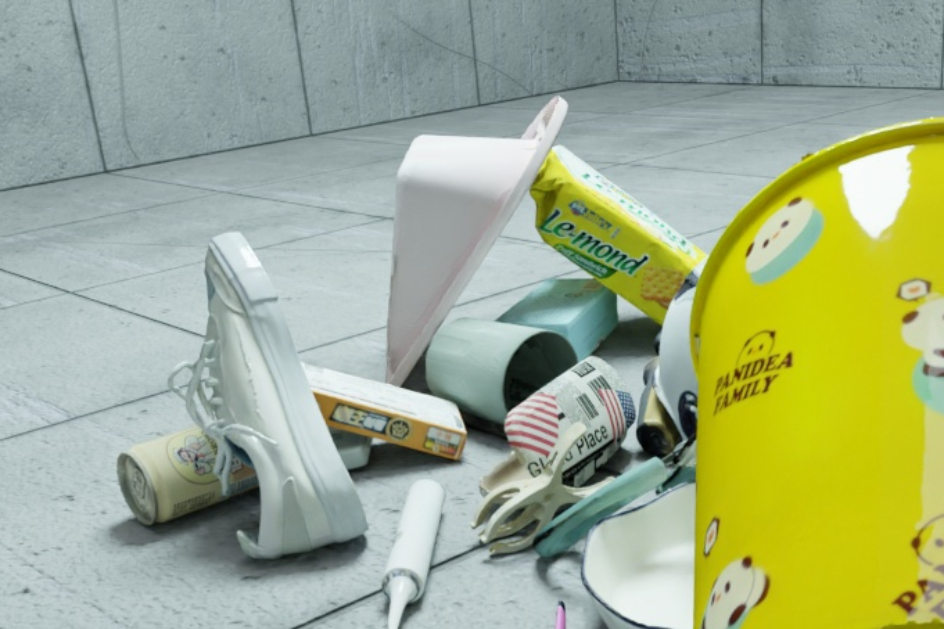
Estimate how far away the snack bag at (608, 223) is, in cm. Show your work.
Edge pixels: (534, 179), (681, 288)
True span ≈ 17.5 cm
Apparent span = sqrt((681 - 534)^2 + (288 - 179)^2) = 183 px
Focal length ≈ 1270 px
Depth = focal length * true span / apparent span = 1270 * 17.5 / 183 = 121.4 cm
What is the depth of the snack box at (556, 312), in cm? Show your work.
Edge pixels: (497, 319), (616, 296)
True span ≈ 11.6 cm
Apparent span = sqrt((616 - 497)^2 + (319 - 296)^2) = 121 px
Depth = focal length * true span / apparent span = 1270 * 11.6 / 121 = 121.8 cm
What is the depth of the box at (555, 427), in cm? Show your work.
Edge pixels: (520, 469), (629, 392)
True span ≈ 9.5 cm
Apparent span = sqrt((629 - 520)^2 + (469 - 392)^2) = 133 px
Depth = focal length * true span / apparent span = 1270 * 9.5 / 133 = 90.7 cm
